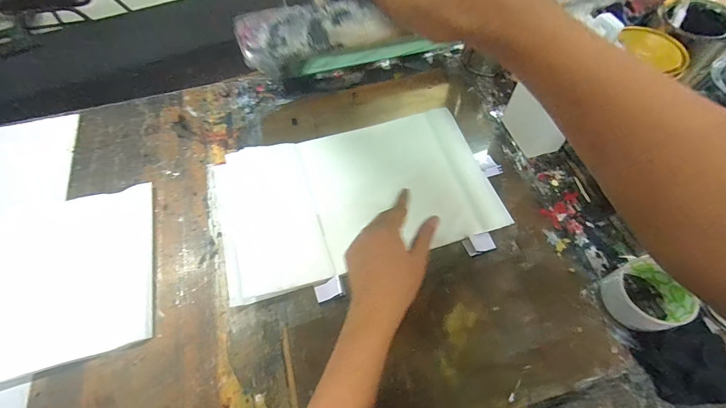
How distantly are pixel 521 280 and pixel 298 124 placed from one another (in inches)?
17.42

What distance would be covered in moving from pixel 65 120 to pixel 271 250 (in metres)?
0.496

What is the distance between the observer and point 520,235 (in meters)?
0.506

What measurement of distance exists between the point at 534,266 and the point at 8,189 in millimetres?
833

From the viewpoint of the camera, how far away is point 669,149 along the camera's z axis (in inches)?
7.97

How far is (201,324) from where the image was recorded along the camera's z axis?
1.492 ft

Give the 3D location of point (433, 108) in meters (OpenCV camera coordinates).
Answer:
(0.129, -0.175, 0.629)

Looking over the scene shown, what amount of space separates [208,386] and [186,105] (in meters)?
0.495

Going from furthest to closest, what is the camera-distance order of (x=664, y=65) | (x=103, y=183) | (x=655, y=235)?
(x=103, y=183) → (x=664, y=65) → (x=655, y=235)

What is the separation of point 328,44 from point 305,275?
32.2cm

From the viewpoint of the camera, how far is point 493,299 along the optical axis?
0.504 m

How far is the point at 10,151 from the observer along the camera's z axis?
1.954 ft

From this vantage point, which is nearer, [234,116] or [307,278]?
[307,278]

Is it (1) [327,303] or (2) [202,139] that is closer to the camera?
(1) [327,303]

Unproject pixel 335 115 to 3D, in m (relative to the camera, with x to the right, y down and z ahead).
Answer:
(-0.050, -0.162, 0.629)

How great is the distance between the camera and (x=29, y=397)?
417 mm

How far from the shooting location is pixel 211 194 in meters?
0.554

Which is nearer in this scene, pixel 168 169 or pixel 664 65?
pixel 664 65

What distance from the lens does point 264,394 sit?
415 millimetres

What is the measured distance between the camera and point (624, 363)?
0.419 m

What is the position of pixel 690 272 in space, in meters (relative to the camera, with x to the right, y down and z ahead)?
(0.207, 0.043, 0.217)

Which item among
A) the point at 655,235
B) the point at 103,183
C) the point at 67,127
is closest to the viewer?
the point at 655,235

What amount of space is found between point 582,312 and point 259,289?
1.401 ft
